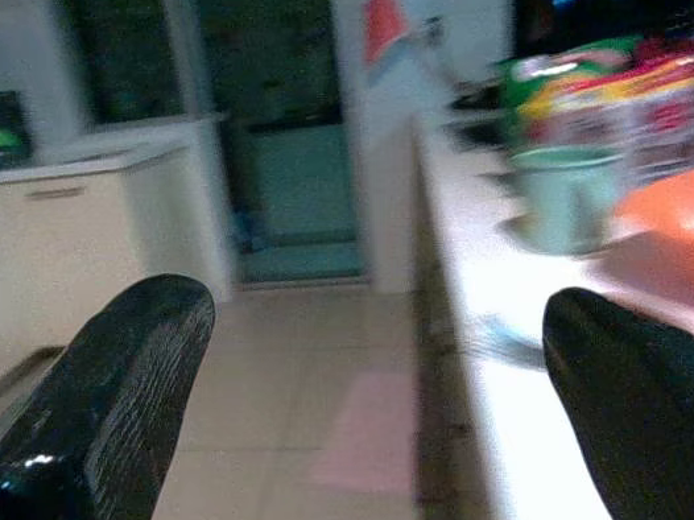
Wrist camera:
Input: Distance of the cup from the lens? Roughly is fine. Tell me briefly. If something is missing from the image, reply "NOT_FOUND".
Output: Close to 449 mm.
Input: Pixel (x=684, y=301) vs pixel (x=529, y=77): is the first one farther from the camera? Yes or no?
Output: no
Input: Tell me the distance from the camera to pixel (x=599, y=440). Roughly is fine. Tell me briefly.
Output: Depth: 83 mm.
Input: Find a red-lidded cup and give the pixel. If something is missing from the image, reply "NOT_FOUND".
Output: NOT_FOUND
